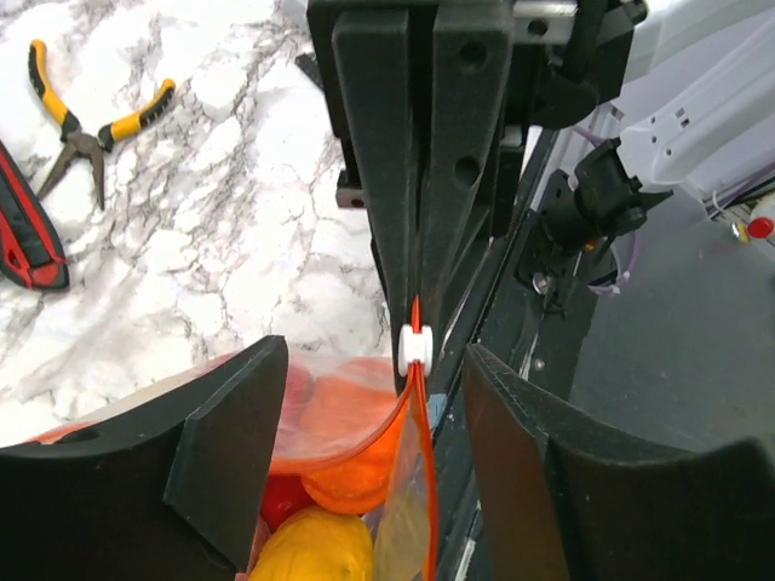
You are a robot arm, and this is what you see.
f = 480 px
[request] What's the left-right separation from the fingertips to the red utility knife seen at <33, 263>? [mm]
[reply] Close to 250 mm left.
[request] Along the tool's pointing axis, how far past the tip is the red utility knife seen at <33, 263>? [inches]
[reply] 6.0 in more.
